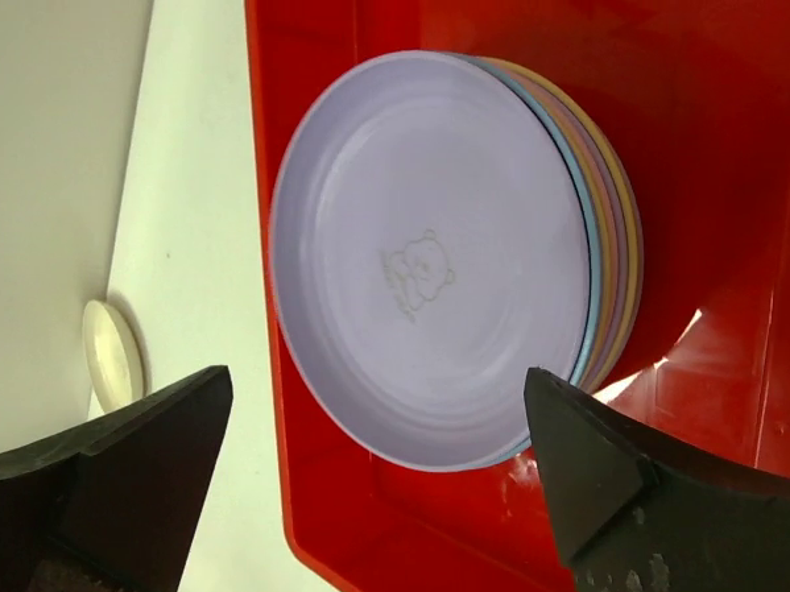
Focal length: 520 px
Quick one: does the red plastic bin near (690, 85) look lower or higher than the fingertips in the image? higher
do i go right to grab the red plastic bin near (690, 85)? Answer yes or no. yes
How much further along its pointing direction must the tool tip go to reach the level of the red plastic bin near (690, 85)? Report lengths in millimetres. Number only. 139
